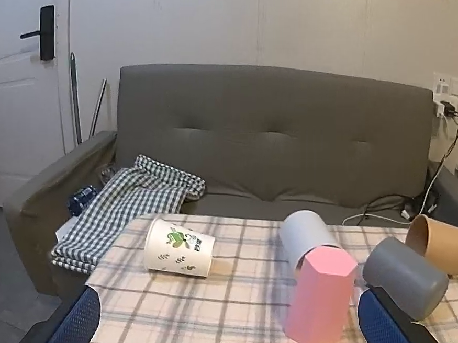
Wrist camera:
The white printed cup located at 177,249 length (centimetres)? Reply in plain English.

I make the white printed cup located at 177,249 about 8 centimetres.

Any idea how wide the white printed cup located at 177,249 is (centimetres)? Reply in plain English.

Something like 6 centimetres.

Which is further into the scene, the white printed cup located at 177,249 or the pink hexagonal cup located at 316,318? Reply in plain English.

the white printed cup

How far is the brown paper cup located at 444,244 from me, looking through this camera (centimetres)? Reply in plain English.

Looks like 38 centimetres.

